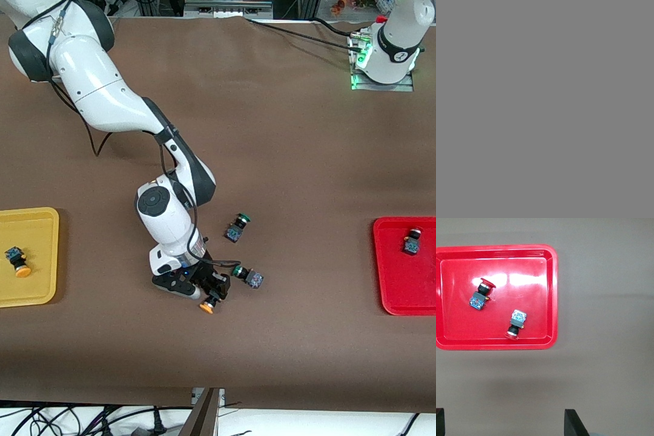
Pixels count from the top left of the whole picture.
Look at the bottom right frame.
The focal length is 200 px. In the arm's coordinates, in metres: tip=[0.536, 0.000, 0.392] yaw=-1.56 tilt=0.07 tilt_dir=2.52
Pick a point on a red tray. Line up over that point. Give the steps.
Red tray: pixel (453, 313)
Where the gripper would land: (520, 337)
Gap right in the image ~ -0.184 m
Gap up in the image ~ 0.069 m
Image right, in the arm's axes = (cos(yaw), sin(yaw)) = (cos(-1.56), sin(-1.56)) = (0.011, -1.000)
Image up, in the arm's axes = (-sin(yaw), cos(yaw)) = (1.000, 0.011)
Move = gap right * image right + gap up * image up = -0.184 * (0.011, -1.000) + 0.069 * (1.000, 0.011) = (0.067, 0.185) m
Target = tip + move = (0.536, 0.000) + (0.067, 0.185) = (0.603, 0.185) m
Distance to move = sqrt(0.067**2 + 0.185**2) = 0.197 m
Already lined up (within 0.02 m)? 0.197 >= 0.02, so no
